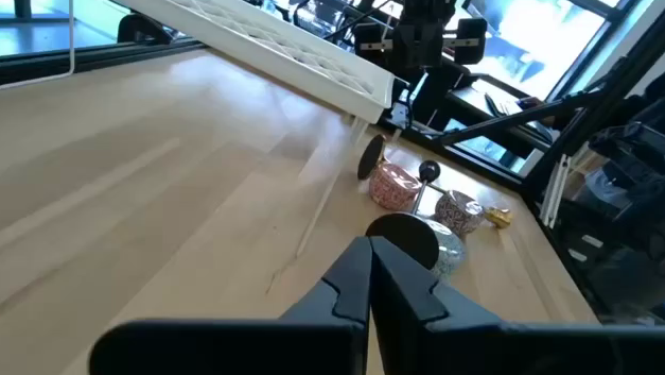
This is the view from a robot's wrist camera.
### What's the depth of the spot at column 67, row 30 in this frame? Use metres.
2.512 metres

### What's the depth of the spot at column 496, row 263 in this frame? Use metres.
0.440 metres

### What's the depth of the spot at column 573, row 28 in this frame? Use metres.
2.905 metres

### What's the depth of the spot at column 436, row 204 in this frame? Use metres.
0.480 metres

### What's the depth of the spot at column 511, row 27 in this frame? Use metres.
2.971 metres

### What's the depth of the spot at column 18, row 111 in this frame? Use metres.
0.314 metres

